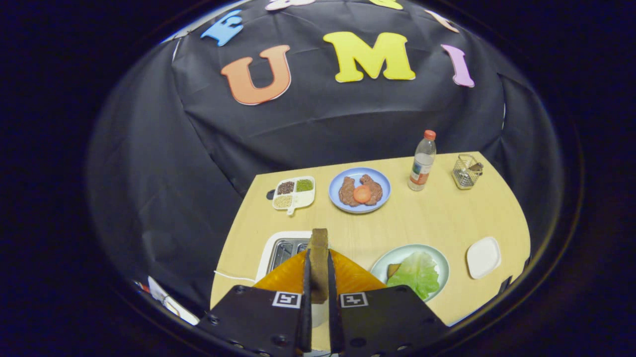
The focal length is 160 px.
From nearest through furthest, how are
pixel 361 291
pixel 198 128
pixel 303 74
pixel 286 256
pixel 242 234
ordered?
pixel 361 291 → pixel 286 256 → pixel 242 234 → pixel 303 74 → pixel 198 128

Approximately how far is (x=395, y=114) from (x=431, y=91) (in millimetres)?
259

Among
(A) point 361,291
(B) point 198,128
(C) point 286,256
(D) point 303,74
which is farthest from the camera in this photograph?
(B) point 198,128

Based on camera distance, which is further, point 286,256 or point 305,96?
point 305,96

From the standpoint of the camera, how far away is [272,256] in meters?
0.24

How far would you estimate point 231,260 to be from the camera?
379mm

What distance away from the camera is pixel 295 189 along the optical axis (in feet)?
1.92

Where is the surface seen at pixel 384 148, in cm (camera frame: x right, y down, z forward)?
(31.0, -18.9, 74.5)

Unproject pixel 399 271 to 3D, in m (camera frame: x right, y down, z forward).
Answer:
(0.172, 0.235, 0.273)

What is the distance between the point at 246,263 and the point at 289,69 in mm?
832

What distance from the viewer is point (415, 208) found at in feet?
1.43

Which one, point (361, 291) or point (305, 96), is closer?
point (361, 291)

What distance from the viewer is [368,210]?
0.44 metres

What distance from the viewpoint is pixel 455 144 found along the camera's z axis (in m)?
0.69

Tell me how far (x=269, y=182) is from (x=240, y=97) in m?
0.48

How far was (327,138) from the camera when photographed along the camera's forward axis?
0.72m

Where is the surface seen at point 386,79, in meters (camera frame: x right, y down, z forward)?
(0.276, -0.511, 0.511)

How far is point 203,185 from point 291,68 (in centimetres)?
76.0

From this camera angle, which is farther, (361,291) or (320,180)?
(320,180)

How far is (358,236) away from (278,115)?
0.64 m

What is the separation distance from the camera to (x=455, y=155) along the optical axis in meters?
0.59

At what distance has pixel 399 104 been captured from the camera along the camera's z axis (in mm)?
587

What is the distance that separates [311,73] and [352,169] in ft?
1.63
